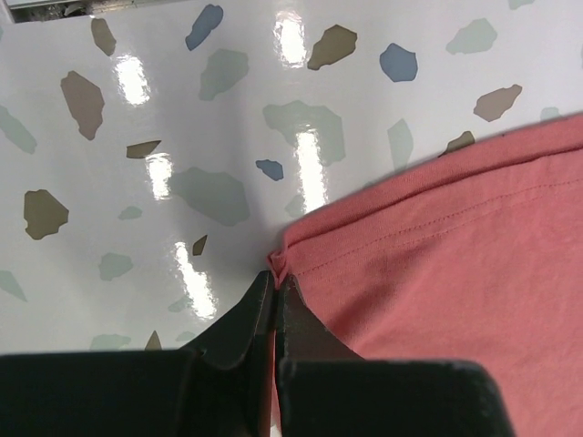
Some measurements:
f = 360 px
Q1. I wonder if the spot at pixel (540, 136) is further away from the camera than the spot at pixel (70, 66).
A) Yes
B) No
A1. A

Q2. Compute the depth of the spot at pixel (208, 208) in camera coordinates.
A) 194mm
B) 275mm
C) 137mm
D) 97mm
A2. C

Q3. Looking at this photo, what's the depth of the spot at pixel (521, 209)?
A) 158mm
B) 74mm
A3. A

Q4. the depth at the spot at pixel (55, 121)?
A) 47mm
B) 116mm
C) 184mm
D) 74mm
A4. B

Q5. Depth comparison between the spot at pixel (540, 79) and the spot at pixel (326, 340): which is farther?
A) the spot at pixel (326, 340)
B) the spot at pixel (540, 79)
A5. B

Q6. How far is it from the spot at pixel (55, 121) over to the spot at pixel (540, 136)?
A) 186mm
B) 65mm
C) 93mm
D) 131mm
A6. A

